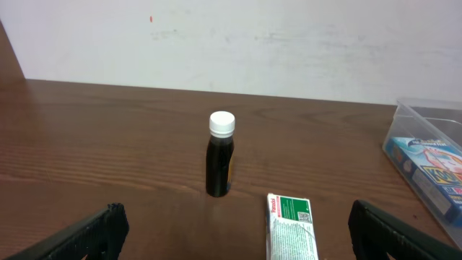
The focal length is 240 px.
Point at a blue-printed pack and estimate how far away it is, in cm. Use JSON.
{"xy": [427, 161], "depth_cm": 33.7}
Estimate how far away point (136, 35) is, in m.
0.557
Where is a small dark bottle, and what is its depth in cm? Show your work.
Position in the image: (219, 165)
Edge pixels: (207, 153), (232, 154)
Span in the image = sqrt((232 - 207)^2 + (154 - 153)^2) = 25 px
True span: about 3.1 cm
Depth = focal length * true span / span in the image = 240 * 3.1 / 25 = 29.8 cm
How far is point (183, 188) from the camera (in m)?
0.328
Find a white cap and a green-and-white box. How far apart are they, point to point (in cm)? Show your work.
White cap: at (221, 118), depth: about 27.1 cm
Green-and-white box: at (291, 241), depth: about 23.3 cm
Gap in the image plane: about 14.4 cm
Depth gap = 27.1 - 23.3 = 3.8 cm
Straight-line distance = sqrt(gap in the image plane^2 + depth gap^2) = sqrt(14.4^2 + 3.8^2) = 14.9 cm
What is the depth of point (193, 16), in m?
0.527
